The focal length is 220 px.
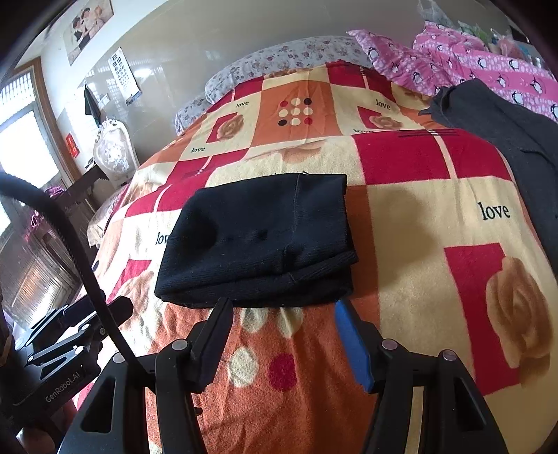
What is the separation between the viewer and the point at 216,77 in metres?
0.776

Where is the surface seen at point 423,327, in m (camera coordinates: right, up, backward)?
(0.119, -0.066, -0.142)

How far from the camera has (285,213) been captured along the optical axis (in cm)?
20.9

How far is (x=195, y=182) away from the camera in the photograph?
0.362 meters

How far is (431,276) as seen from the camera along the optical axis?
0.557 ft

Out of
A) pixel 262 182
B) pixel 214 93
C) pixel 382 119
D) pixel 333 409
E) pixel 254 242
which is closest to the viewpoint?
pixel 333 409

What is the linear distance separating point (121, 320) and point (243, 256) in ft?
0.392

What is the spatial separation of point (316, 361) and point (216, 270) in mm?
116

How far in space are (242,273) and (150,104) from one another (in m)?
1.648

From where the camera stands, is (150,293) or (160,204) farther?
(160,204)

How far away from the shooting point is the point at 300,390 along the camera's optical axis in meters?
0.140

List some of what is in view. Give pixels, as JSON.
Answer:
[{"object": "black cable", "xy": [70, 244]}]

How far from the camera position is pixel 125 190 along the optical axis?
666mm

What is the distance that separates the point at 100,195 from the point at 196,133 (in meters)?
1.915

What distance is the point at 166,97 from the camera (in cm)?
104.8

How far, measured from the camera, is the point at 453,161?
0.694 feet

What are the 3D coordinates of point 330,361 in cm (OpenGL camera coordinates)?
(4.0, -9.0, -15.1)

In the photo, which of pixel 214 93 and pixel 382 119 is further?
pixel 214 93
